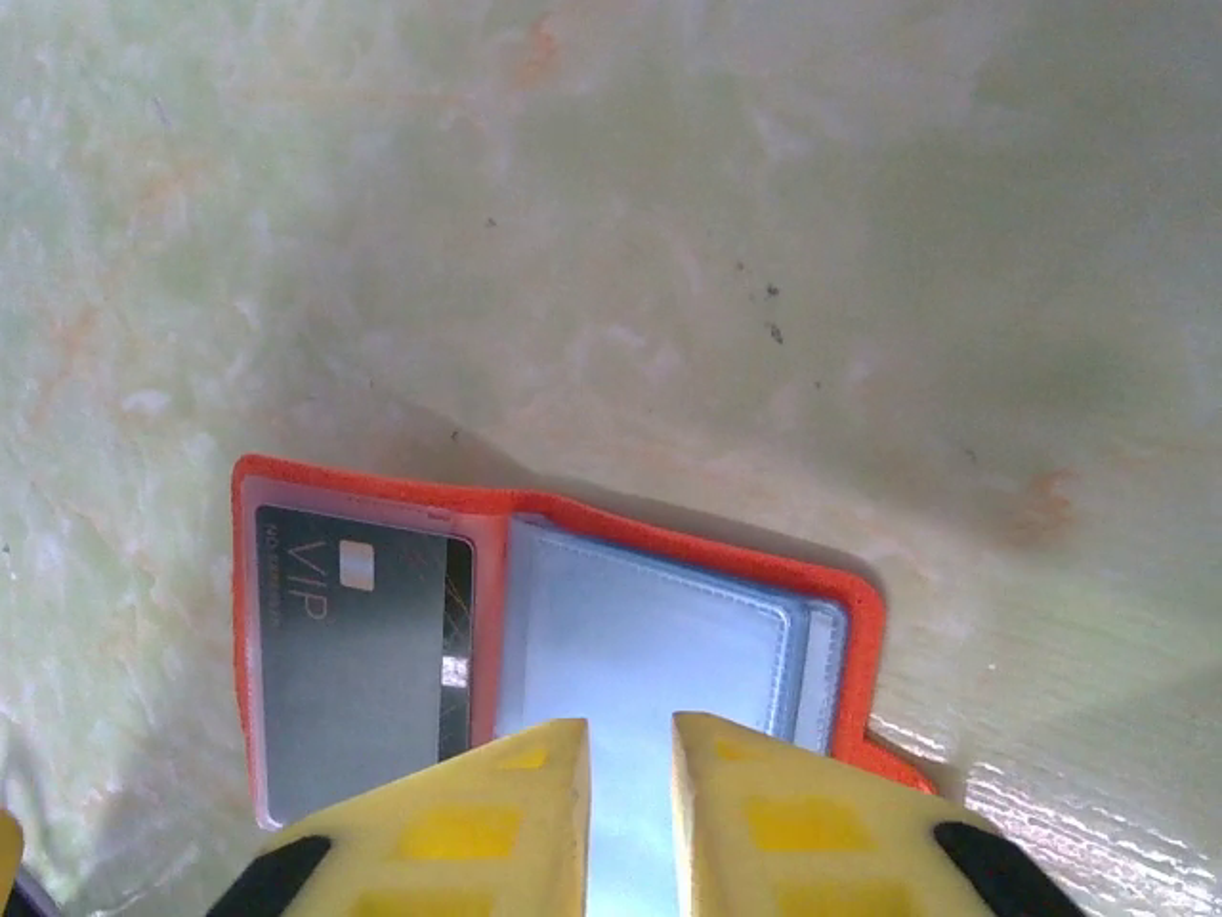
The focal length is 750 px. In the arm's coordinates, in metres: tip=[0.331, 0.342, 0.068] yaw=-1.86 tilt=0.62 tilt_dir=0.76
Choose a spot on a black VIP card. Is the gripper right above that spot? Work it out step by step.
Black VIP card: at (363, 600)
Spot straight below the gripper: (758, 640)
Offset right in the image ≈ -0.088 m
Offset up in the image ≈ -0.003 m
Image right, in the arm's axes = (cos(yaw), sin(yaw)) = (cos(-1.86), sin(-1.86)) = (-0.285, -0.958)
Image up, in the arm's axes = (-sin(yaw), cos(yaw)) = (0.958, -0.285)
Move = offset right × image right + offset up × image up = -0.088 × (-0.285, -0.958) + (-0.003) × (0.958, -0.285) = (0.022, 0.085) m
New position = tip + move = (0.331, 0.342) + (0.022, 0.085) = (0.353, 0.427) m
Length of the move = √(0.022² + 0.085²) = 0.088 m
Lined up (within 0.02 m)? 0.088 ≥ 0.02, so no
